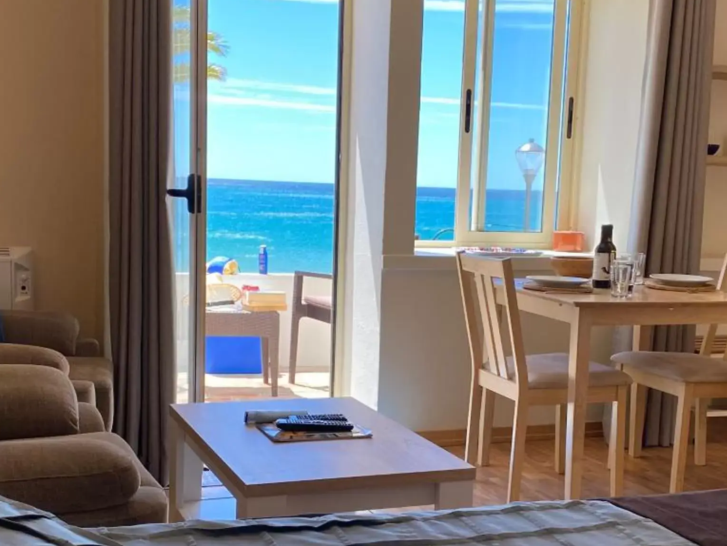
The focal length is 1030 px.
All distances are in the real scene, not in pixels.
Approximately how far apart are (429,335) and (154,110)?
5.16 ft

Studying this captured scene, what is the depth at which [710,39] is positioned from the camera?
4.63 metres

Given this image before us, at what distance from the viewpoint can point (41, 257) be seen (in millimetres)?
4267

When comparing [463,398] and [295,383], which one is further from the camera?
[295,383]

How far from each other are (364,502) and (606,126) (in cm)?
325

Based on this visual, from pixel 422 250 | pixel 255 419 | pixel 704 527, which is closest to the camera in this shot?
pixel 704 527

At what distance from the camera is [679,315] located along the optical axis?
11.5 ft

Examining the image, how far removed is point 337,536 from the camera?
5.14 feet

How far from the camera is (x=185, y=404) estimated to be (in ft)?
10.6

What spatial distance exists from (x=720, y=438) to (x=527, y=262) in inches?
52.9

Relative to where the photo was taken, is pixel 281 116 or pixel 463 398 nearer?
pixel 463 398

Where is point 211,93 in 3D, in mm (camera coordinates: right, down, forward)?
(-1460, -1726, 10137)

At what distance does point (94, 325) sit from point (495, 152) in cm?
212

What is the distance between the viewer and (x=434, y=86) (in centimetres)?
615

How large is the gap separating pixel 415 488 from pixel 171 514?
1.06m

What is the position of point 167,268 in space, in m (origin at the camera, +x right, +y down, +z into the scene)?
(-0.71, -0.01, 3.80)

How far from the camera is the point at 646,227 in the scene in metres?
4.59

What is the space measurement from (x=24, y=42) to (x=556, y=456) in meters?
2.73

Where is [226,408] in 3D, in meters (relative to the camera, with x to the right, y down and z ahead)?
(-0.40, 0.40, 3.02)

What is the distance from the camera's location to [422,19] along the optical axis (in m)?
4.37

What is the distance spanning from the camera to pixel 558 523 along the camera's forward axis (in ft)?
5.50

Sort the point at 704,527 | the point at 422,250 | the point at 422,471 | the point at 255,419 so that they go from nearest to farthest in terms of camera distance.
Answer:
1. the point at 704,527
2. the point at 422,471
3. the point at 255,419
4. the point at 422,250

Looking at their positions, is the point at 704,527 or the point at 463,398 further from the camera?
the point at 463,398
